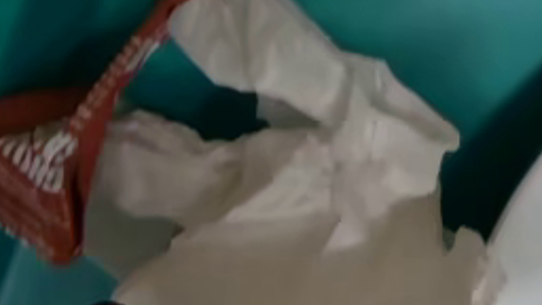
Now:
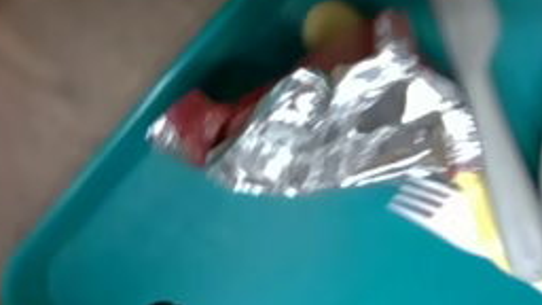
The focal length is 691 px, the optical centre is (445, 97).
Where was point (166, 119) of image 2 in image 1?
out of view
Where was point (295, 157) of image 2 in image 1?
out of view
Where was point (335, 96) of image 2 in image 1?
out of view
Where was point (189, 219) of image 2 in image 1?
out of view
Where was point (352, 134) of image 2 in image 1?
out of view
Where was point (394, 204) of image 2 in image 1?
out of view
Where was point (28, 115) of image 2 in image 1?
out of view
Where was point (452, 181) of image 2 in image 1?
out of view
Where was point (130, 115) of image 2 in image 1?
out of view
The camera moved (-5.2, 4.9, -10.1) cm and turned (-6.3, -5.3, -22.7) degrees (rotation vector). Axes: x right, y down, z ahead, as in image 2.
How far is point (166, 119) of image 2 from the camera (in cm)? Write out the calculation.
In image 1: out of view, so can't triangulate
Depth by eye ≈ 27.1 cm
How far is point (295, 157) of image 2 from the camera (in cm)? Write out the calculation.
In image 1: out of view, so can't triangulate
Depth by eye ≈ 24.5 cm
